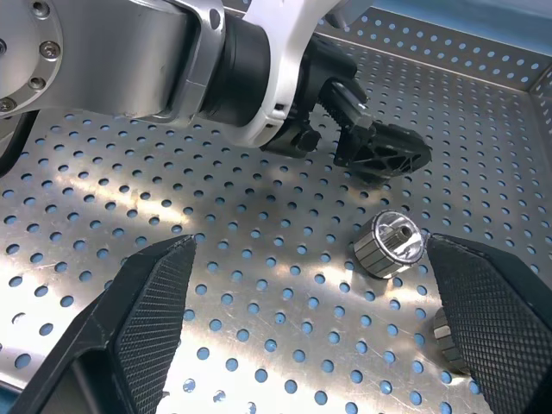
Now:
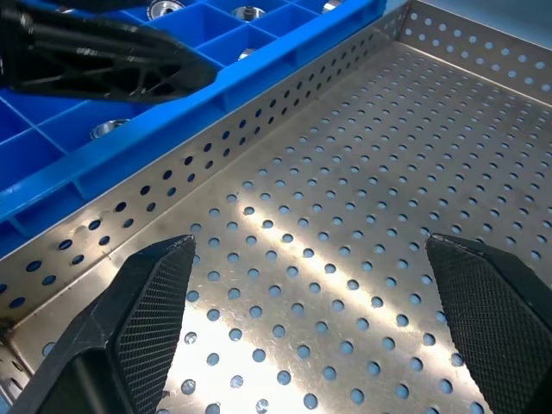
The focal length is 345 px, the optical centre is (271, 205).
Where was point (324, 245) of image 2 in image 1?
[126, 163]
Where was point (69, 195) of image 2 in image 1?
out of view
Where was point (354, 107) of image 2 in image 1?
hidden
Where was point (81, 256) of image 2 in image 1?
out of view
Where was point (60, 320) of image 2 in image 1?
out of view
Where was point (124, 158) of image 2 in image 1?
out of view
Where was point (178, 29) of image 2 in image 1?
out of view
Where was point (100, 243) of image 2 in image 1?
out of view
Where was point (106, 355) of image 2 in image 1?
on the gripper
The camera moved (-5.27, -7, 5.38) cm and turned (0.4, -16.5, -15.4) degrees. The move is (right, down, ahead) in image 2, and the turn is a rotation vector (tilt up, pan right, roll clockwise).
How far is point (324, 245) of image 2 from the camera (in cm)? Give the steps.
In image 1: (126, 163)
Lens distortion: small
With the camera's turn undone = (126, 163) rotated by (-0.4, 16.5, 15.4) degrees = (246, 146)
Parallax in y = 146 − 245 = -99 px
Pixels from centre = 146 − 205 = -59 px
Depth = (focal length × move down − pixels from centre × move ahead) ÷ parallax = (345 × (-7) − (-59) × 5.38) ÷ (-99) = (-2415 − (-317.42)) ÷ (-99) = -2097.58 ÷ (-99) = 21.2 cm
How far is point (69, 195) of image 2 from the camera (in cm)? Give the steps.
In image 1: out of view, so can't triangulate
Depth ≈ 16.3 cm
